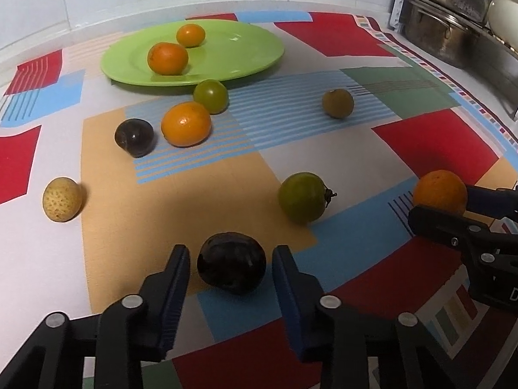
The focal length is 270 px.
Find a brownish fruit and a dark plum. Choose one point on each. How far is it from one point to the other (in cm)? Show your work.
Brownish fruit: at (337, 103), depth ≈ 20.2 cm
Dark plum: at (231, 273), depth ≈ 10.6 cm
Gap across the image ≈ 13.7 cm
Depth gap = 20.2 - 10.6 = 9.6 cm
Total distance = √(gap across the image² + depth gap²) = √(13.7² + 9.6²) = 16.7 cm
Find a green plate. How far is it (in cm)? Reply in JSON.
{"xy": [242, 55], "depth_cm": 28.3}
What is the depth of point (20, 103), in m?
0.238
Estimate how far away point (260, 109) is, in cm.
22.0
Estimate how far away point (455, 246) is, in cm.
9.6
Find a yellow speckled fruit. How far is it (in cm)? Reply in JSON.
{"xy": [61, 199], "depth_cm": 13.3}
